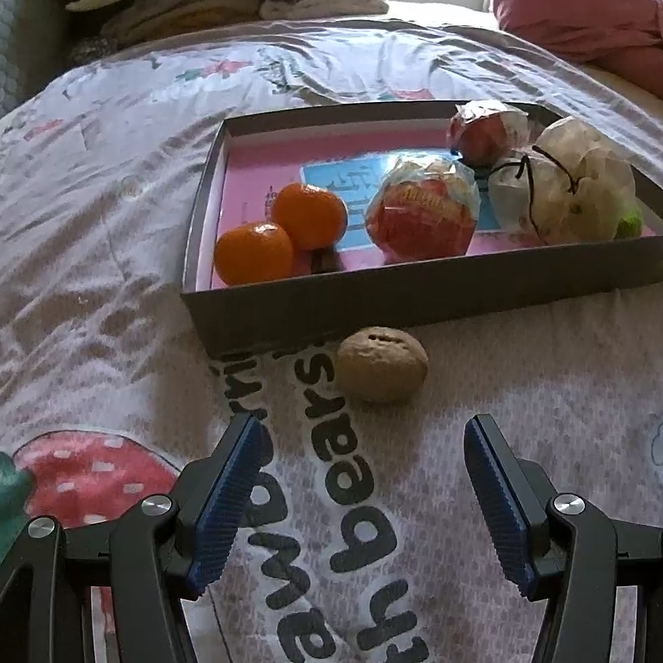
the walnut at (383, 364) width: 3.4 centimeters.
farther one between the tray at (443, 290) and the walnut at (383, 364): The tray.
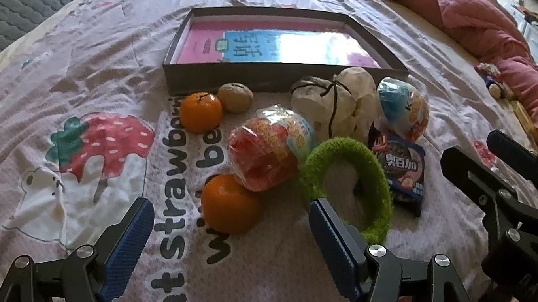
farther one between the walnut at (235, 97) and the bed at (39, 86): The bed.
